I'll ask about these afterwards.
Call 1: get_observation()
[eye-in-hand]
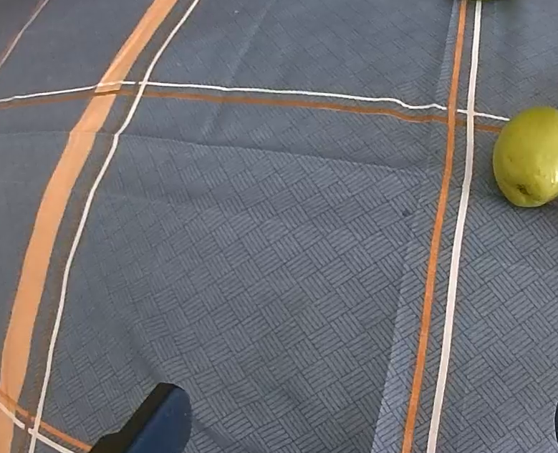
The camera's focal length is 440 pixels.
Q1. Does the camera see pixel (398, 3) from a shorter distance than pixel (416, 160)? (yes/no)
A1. no

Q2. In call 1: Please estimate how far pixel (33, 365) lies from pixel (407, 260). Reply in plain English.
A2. Looks like 20.5 centimeters.

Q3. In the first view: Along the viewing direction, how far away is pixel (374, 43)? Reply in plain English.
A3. About 23.1 centimeters.

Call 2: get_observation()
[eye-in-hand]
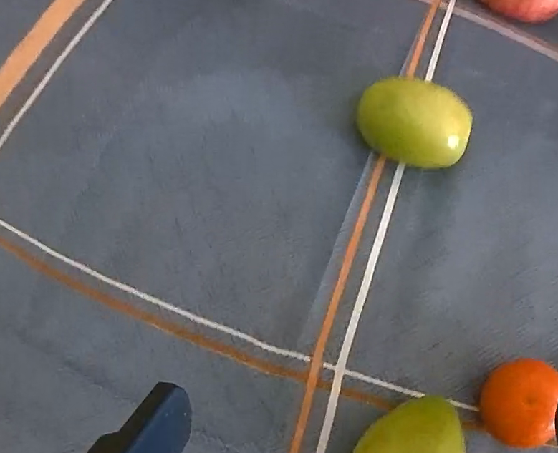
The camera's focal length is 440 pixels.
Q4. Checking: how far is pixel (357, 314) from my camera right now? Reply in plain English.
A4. It's about 16.9 centimeters away.

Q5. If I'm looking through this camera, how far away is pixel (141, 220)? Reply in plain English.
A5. Roughly 18.2 centimeters.

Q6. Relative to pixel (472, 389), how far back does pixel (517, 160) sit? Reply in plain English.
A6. Around 3.6 centimeters deeper.

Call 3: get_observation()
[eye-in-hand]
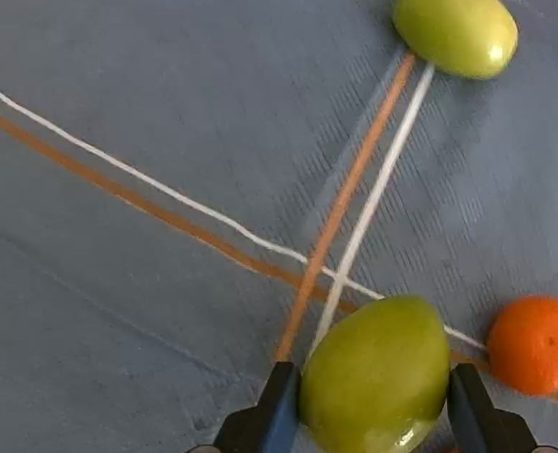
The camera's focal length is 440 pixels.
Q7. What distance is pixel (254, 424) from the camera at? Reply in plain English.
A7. Maybe 8.5 centimeters.

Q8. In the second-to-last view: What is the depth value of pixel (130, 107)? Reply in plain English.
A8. 20.3 centimeters from the camera.

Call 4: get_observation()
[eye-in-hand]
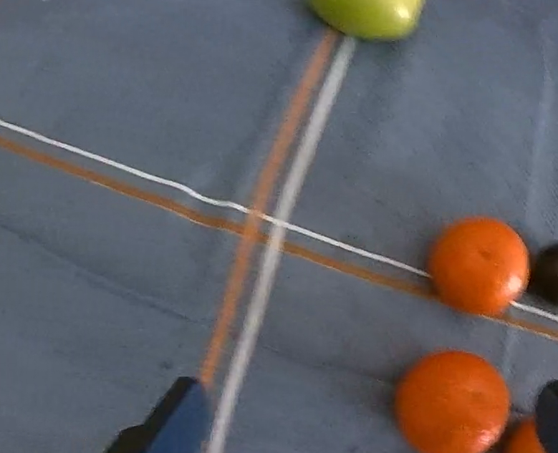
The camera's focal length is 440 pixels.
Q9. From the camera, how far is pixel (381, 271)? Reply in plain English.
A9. Pixel (381, 271) sits about 15.9 centimeters away.

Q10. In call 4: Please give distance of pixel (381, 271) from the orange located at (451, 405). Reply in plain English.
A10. That's roughly 5.6 centimeters.

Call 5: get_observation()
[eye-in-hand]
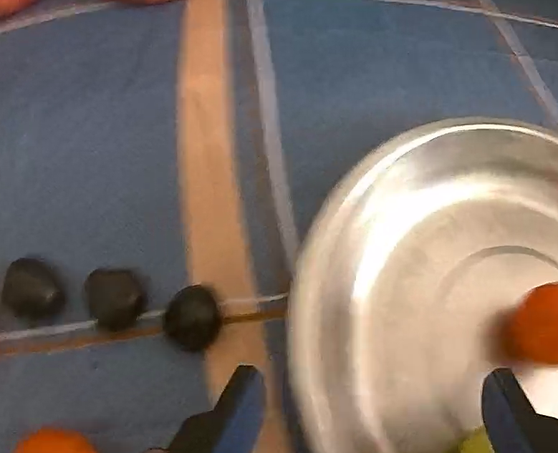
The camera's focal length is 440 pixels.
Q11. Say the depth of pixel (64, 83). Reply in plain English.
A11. That's 22.9 centimeters.

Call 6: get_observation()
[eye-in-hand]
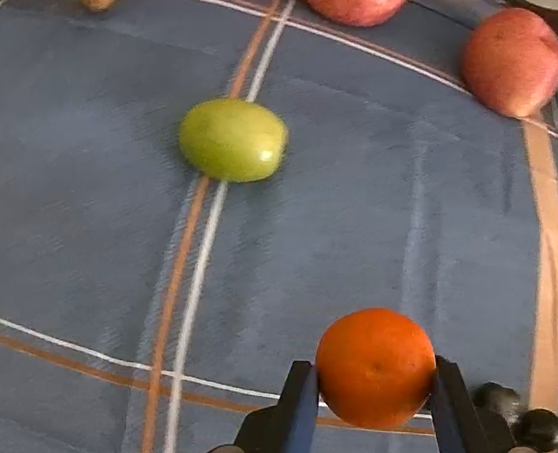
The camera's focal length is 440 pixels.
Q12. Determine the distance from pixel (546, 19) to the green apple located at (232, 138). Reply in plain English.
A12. ~29.5 centimeters

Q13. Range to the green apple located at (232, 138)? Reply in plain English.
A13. About 19.3 centimeters from the camera.

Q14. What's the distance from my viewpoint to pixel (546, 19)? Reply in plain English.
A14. It's roughly 29.4 centimeters from the lens.

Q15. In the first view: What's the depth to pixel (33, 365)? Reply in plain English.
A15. Depth: 21.0 centimeters.

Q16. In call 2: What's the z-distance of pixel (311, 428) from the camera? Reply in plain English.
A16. Estimated at 15.2 centimeters.

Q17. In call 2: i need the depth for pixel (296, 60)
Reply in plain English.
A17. 21.4 centimeters.

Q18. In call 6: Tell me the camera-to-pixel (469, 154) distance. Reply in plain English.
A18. 25.4 centimeters from the camera.

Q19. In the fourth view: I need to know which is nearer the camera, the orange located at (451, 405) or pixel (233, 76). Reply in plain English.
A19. The orange located at (451, 405) is in front.

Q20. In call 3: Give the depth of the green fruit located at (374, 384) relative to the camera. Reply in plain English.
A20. Somewhere near 9.5 centimeters.

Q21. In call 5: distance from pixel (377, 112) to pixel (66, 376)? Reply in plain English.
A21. Around 20.2 centimeters, point to point.

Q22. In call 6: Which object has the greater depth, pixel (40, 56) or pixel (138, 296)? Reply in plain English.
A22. Pixel (40, 56) sits farther back.

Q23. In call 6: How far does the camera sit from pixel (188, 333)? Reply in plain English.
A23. The camera is 18.5 centimeters from pixel (188, 333).

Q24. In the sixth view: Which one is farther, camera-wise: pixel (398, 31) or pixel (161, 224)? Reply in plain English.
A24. Pixel (398, 31), it's more distant.

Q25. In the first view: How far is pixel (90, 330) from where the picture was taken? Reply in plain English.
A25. It's about 20.7 centimeters away.

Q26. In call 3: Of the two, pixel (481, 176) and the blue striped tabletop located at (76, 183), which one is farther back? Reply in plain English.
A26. Pixel (481, 176), it's more distant.

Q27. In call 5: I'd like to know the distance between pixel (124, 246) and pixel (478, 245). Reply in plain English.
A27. Roughly 17.2 centimeters.

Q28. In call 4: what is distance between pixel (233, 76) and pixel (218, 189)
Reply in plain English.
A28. Around 5.0 centimeters, point to point.

